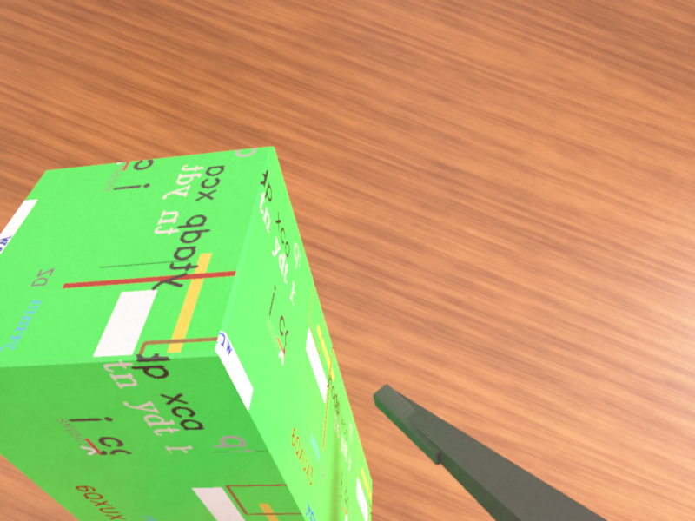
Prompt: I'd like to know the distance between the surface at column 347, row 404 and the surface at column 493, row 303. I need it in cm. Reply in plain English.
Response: The estimated distance from the surface at column 493, row 303 to the surface at column 347, row 404 is 20.2 cm.

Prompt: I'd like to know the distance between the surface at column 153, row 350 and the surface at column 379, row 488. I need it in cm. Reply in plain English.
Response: The estimated distance from the surface at column 379, row 488 to the surface at column 153, row 350 is 29.8 cm.

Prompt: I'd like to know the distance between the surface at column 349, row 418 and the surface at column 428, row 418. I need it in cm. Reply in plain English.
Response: The estimated distance from the surface at column 428, row 418 to the surface at column 349, row 418 is 5.4 cm.

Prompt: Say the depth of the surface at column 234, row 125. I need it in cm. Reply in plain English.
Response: The camera sees the surface at column 234, row 125 at a depth of 43.6 cm.

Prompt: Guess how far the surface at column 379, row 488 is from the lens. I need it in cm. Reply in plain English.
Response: From where the picture was taken, the surface at column 379, row 488 is about 37.3 cm away.

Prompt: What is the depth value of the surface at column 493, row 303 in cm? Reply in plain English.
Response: From the viewpoint of this photo, the surface at column 493, row 303 is 41.2 cm away.

